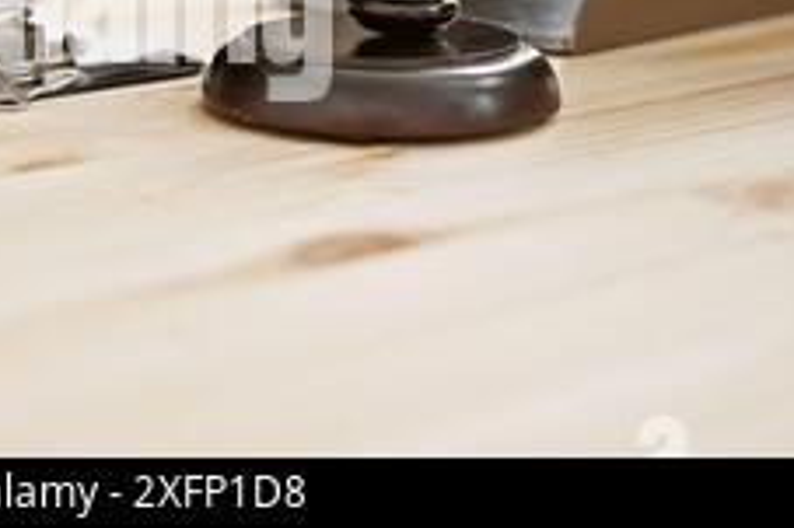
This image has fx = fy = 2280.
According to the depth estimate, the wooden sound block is 26.7 in from the camera.
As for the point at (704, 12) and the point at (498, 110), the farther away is the point at (704, 12).
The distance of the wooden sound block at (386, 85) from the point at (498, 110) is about 1.3 in.
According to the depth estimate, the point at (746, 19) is 33.8 in from the camera.
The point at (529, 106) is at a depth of 27.0 in.
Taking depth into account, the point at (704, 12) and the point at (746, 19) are 1.3 in apart.
